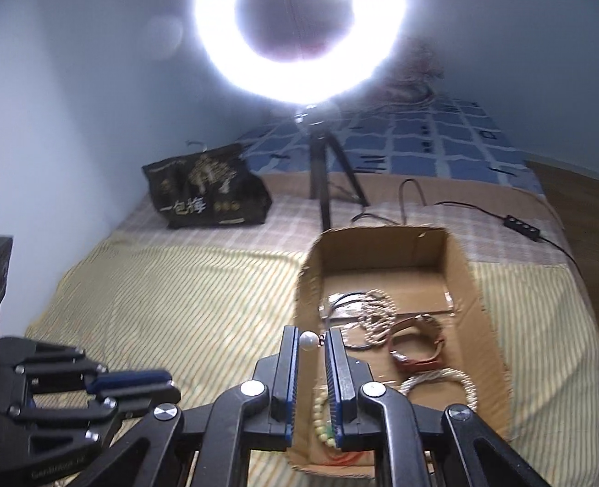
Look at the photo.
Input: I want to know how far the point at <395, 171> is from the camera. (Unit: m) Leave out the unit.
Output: 0.605
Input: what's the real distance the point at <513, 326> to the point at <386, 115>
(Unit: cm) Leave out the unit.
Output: 93.8
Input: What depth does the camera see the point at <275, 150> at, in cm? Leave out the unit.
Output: 82.3
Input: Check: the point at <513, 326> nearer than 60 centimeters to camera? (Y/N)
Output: Y
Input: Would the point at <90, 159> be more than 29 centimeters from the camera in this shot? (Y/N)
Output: Y
